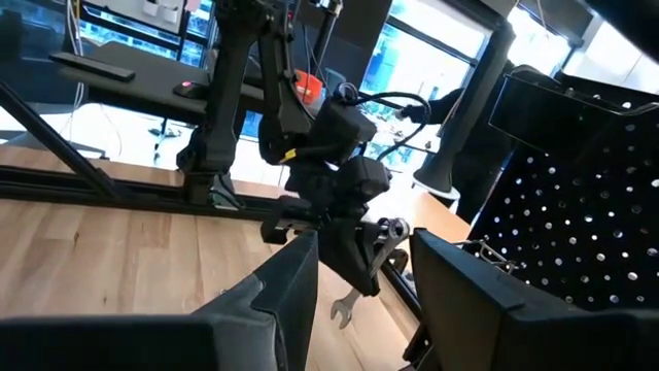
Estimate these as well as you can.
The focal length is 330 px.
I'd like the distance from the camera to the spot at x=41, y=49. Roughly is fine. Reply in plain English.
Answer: 1.8 meters, roughly.
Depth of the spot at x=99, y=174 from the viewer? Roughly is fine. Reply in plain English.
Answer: 0.6 meters.
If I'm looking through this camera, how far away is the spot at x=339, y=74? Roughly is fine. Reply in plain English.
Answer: Roughly 3.4 meters from the viewpoint.
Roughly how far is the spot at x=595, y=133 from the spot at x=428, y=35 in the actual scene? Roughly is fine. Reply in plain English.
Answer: Around 3.9 meters.
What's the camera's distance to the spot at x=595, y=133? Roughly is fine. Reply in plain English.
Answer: 0.2 meters or so.
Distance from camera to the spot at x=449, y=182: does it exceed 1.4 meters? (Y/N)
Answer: Y
